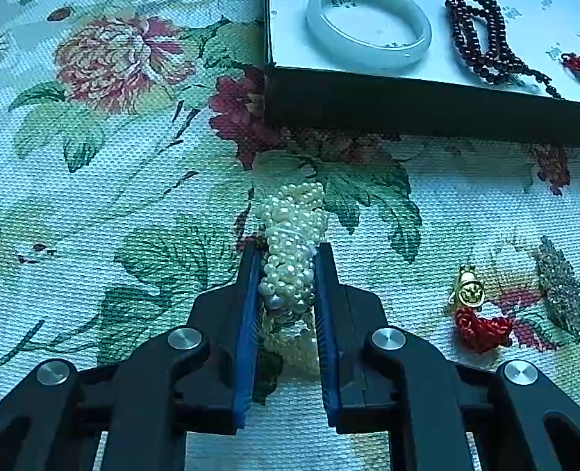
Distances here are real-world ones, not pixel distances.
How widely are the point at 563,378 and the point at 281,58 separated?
194 mm

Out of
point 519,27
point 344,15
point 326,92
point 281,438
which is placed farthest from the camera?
point 519,27

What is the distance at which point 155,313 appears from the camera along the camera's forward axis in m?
0.140

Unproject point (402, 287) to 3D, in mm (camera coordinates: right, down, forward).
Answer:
(41, 20, 155)

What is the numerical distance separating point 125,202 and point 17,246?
4.8 centimetres

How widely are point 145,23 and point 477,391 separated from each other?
214 mm

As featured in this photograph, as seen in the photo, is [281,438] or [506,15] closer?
[281,438]

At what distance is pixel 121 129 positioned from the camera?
16.7cm

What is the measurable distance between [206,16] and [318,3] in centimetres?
6.0

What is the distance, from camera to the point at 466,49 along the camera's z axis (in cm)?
20.0

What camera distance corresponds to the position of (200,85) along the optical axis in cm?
18.1

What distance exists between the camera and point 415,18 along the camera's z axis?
8.24 inches

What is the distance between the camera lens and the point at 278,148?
173 mm

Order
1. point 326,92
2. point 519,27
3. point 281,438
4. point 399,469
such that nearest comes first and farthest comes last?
point 399,469
point 281,438
point 326,92
point 519,27

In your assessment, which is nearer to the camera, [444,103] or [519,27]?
[444,103]

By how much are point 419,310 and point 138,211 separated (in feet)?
0.361

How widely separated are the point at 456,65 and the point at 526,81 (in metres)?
0.048

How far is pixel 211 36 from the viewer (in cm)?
19.3

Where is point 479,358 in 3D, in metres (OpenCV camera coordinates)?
(0.070, 0.049, 0.147)

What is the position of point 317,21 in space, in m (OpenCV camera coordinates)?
(0.014, -0.105, 0.193)

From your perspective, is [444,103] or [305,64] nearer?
[444,103]

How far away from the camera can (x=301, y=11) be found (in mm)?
208

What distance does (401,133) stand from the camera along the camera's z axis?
0.183 meters
